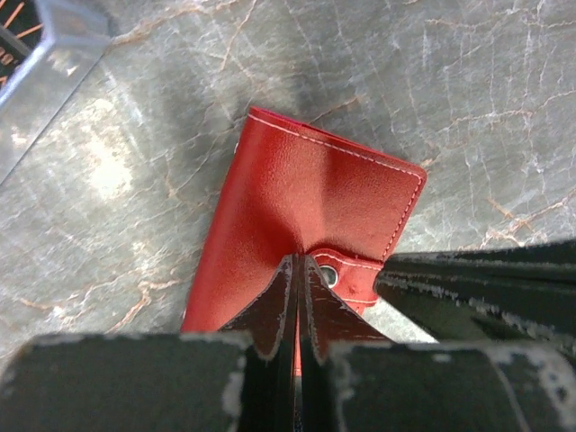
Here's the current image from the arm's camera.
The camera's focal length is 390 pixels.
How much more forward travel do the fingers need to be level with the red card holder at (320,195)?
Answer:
Something like 20 millimeters.
